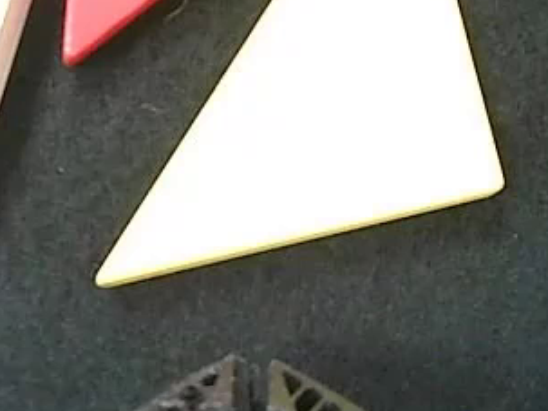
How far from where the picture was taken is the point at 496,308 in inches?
5.60

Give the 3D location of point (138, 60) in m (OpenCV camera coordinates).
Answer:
(-0.024, -0.025, 0.146)

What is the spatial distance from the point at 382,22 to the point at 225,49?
0.028m

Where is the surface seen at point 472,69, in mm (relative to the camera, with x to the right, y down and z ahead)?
(35, -24, 147)

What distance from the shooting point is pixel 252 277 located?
0.141m

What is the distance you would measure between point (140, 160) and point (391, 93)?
45 mm

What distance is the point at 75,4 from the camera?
0.144 metres

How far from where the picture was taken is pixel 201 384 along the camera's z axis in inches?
4.76

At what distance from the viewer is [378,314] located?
141 mm

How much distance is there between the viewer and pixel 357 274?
142 millimetres

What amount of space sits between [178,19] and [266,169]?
0.031 meters

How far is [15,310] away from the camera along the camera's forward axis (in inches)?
5.46

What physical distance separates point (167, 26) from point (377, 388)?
0.073 meters

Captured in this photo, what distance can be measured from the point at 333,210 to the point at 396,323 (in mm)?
22

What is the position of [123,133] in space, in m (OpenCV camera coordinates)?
(-0.026, -0.012, 0.144)

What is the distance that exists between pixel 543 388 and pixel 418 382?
0.073ft

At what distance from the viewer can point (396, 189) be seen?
143 mm

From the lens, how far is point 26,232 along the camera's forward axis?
141 millimetres
